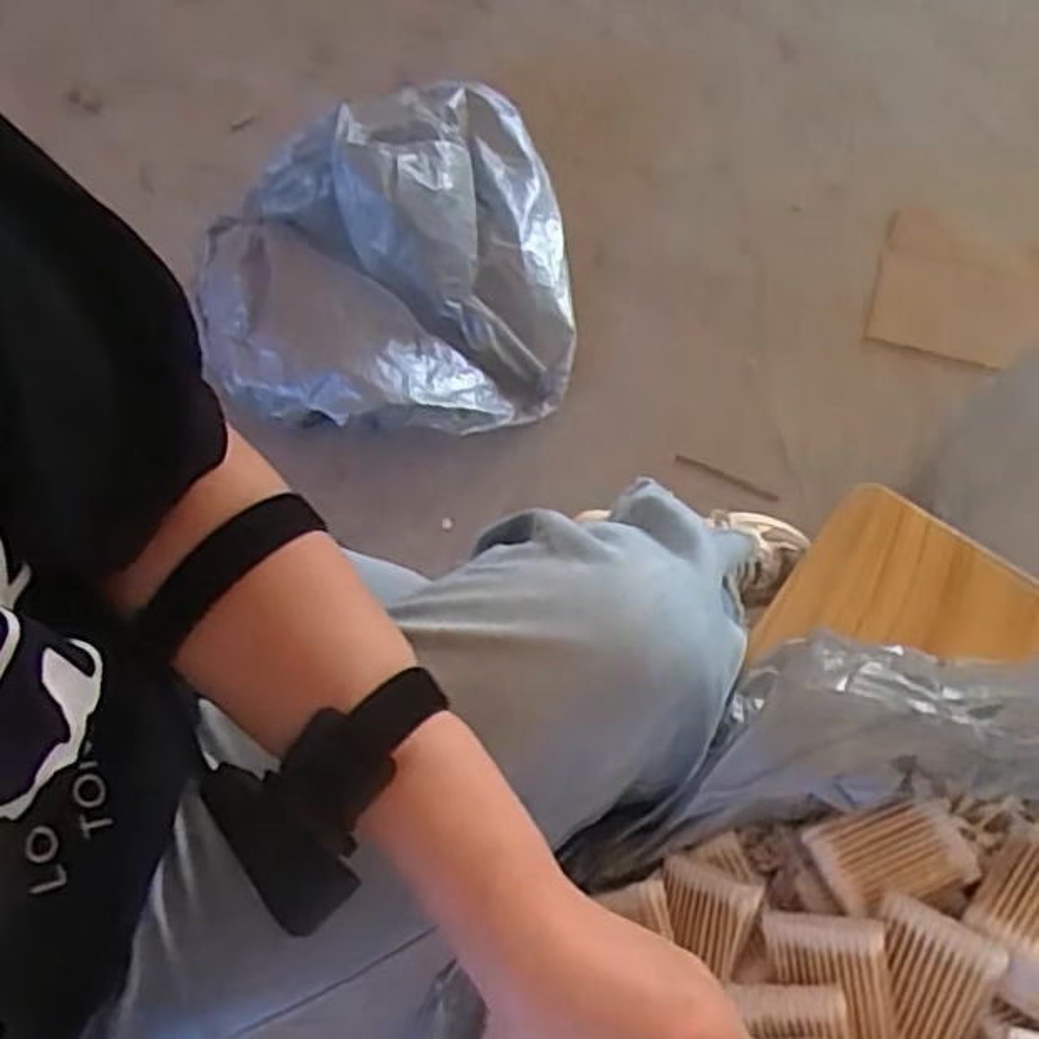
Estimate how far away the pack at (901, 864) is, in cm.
50.0
